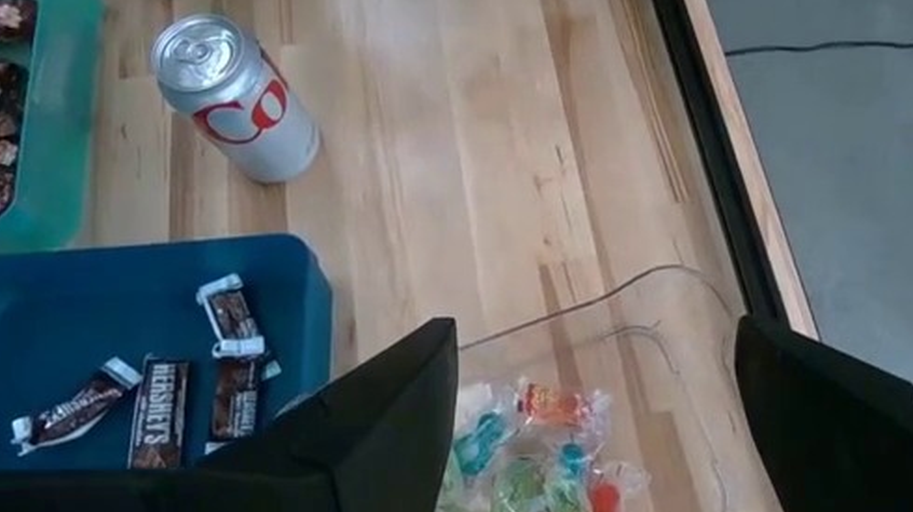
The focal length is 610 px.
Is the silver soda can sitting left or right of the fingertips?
left
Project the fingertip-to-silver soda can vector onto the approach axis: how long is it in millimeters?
273 millimeters
